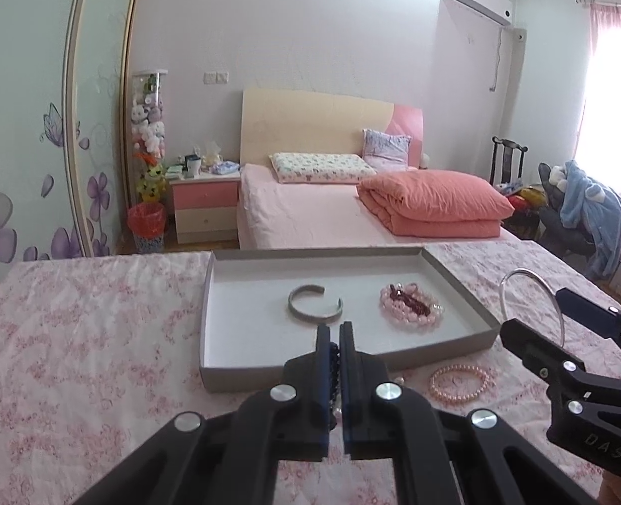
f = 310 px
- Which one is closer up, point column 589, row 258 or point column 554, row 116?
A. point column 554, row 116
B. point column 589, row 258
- B.
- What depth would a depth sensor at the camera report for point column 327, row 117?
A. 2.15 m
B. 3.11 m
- A.
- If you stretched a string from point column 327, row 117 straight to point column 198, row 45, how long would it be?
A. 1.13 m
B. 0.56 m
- A.
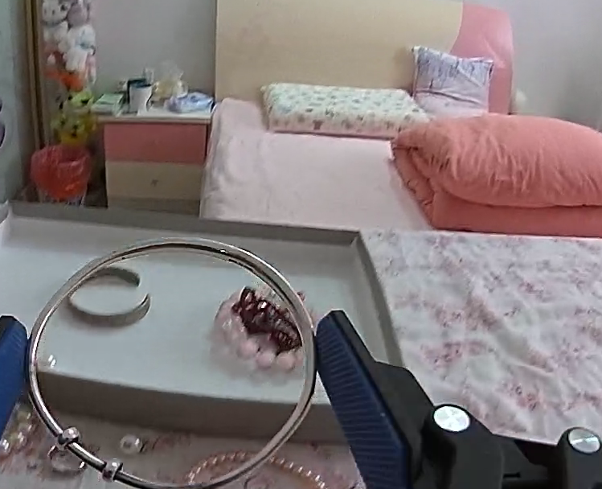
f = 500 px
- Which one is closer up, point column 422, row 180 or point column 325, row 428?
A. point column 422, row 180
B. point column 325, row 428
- B.
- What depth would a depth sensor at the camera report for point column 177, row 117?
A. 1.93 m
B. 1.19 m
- A.
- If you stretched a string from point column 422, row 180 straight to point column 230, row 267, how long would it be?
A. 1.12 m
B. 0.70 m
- A.
